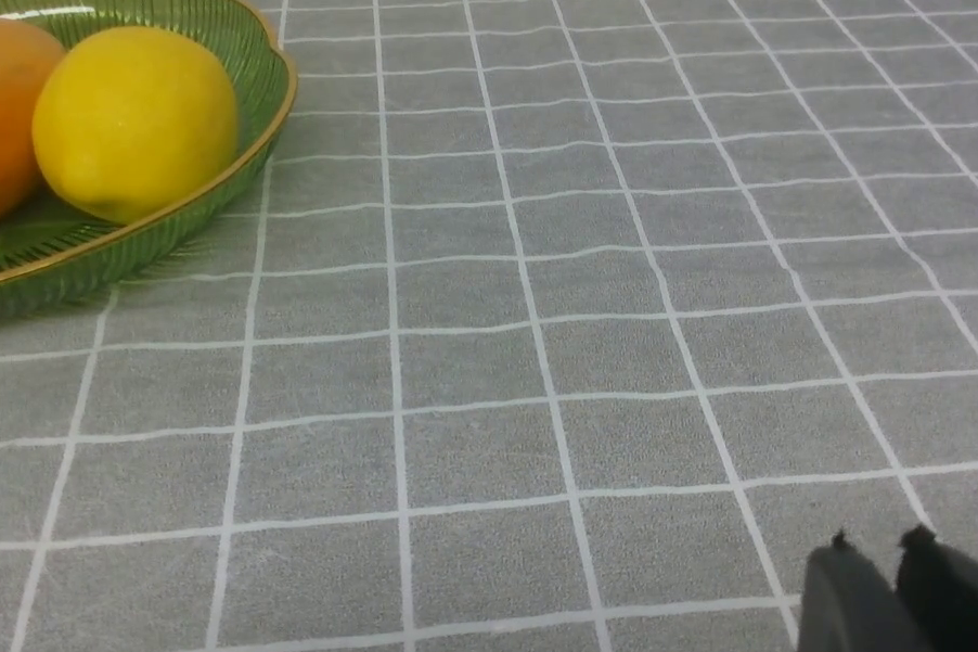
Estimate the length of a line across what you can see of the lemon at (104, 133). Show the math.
Real size ≈ 7.6 cm
Edges: (40, 168), (224, 70)
Size in pixels = √((224 - 40)² + (168 - 70)²) = 208 px
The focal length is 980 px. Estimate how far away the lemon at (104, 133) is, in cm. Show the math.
Distance from the camera = focal length × real size / size in pixels = 980 × 7.6 / 208 = 35.8 cm
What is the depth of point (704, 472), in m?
0.286
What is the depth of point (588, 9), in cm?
53.1
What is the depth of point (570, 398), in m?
0.307
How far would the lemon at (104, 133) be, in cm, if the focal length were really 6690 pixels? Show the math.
Distance from the camera = focal length × real size / size in pixels = 6690 × 7.6 / 208 = 244.4 cm
